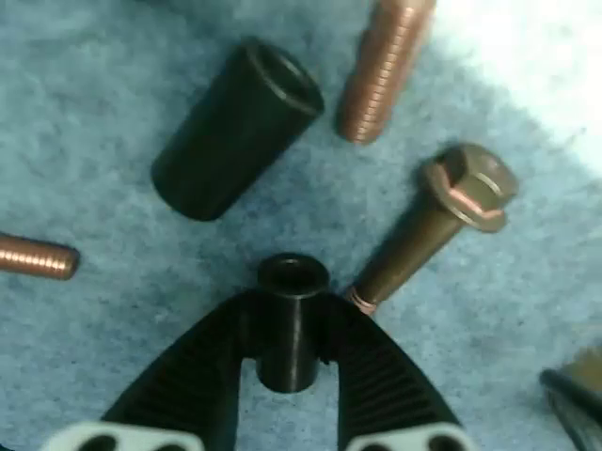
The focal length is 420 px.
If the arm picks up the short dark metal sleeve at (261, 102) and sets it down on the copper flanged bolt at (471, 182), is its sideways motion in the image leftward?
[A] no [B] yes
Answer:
A
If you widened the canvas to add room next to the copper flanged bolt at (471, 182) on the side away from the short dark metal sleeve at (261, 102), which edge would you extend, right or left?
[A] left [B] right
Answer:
B
